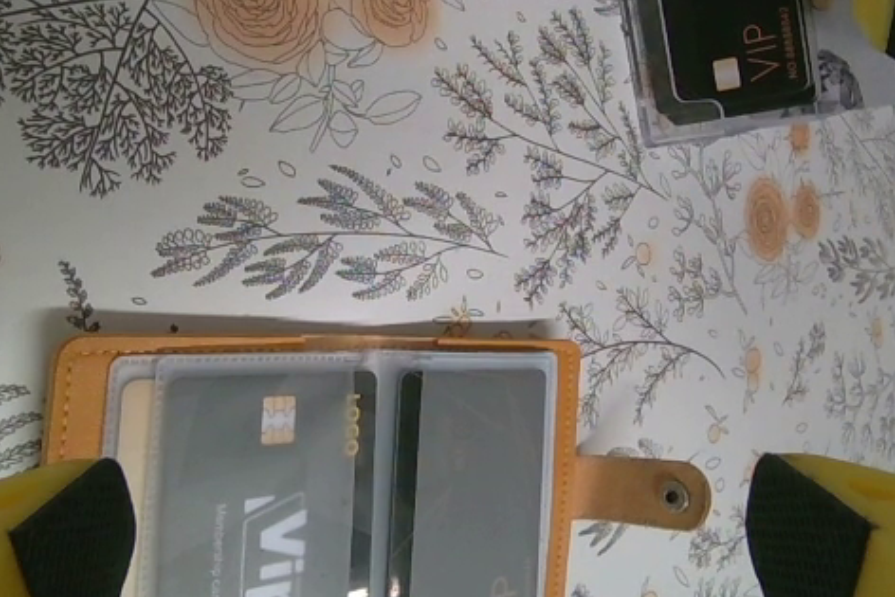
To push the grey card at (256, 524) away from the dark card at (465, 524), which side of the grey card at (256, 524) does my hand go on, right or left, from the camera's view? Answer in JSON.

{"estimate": "right"}

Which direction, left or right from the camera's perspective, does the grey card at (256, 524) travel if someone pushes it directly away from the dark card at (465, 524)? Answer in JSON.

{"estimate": "left"}

